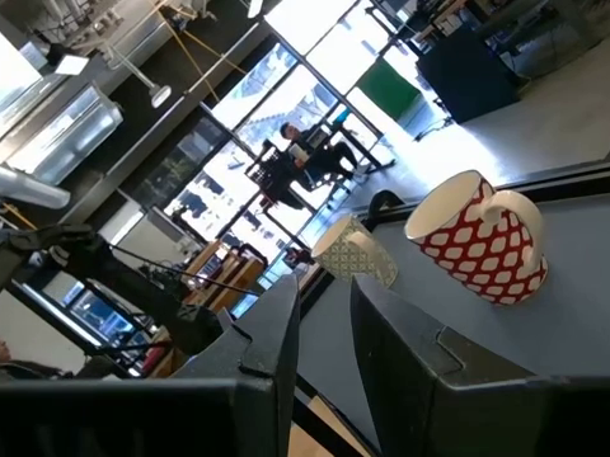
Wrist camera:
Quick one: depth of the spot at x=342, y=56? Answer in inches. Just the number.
159.6
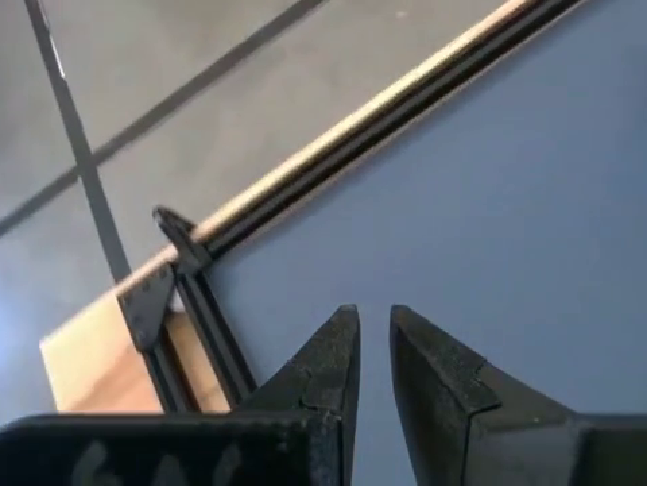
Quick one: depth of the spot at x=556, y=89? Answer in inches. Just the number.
13.8
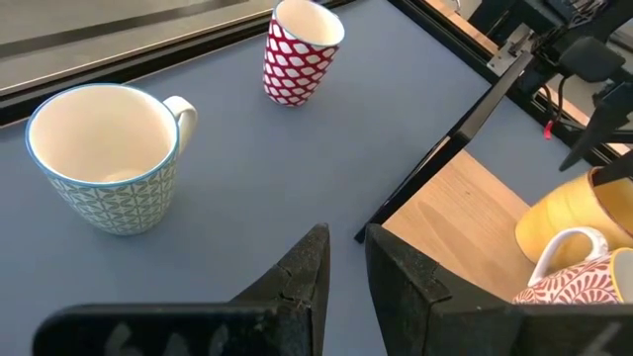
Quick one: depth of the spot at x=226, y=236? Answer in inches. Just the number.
12.1
